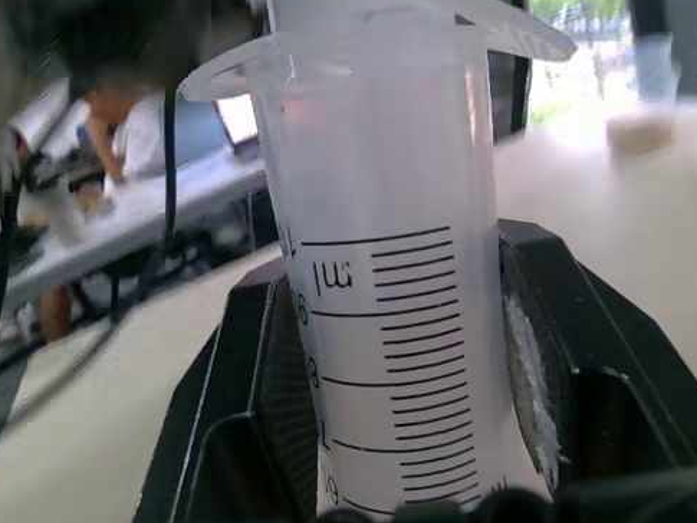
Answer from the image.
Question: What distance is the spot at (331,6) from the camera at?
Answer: 0.074 meters.

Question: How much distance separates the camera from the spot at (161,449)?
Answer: 0.063 meters.

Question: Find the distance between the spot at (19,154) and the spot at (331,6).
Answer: 0.228 meters.

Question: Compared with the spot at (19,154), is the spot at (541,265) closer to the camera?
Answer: Yes.

